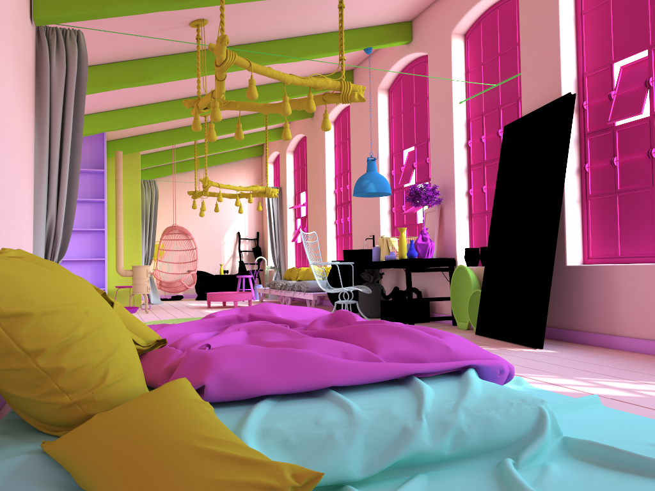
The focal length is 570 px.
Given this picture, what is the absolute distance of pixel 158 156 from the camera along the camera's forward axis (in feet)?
40.8

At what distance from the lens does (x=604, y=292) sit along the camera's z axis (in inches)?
190

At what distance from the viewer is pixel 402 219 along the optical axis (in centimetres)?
859

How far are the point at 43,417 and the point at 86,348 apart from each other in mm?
239

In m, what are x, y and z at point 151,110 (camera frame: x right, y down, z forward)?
(-2.65, -2.12, 8.52)

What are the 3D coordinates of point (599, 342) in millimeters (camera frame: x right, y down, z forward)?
(2326, 778, 4849)

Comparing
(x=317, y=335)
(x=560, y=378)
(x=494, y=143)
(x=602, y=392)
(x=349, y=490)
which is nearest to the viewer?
(x=349, y=490)

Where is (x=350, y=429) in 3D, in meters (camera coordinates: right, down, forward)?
(0.08, 0.59, 1.89)

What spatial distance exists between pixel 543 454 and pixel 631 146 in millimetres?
3679

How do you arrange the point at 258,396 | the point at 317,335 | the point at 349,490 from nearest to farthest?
the point at 349,490 < the point at 258,396 < the point at 317,335

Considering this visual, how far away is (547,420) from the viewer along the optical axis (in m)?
2.12

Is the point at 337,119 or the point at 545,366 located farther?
the point at 337,119

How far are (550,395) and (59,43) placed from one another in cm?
456

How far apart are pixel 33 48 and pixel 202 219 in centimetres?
1048

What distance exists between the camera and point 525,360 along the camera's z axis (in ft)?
14.0

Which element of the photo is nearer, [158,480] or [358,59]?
[158,480]

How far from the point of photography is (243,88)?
9037 millimetres

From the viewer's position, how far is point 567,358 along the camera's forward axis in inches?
168

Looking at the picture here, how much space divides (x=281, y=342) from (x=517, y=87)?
4850 mm

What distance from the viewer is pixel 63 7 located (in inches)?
173

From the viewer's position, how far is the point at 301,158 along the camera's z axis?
42.9 ft

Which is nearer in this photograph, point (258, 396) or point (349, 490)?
point (349, 490)

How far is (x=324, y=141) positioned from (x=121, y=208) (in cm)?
398
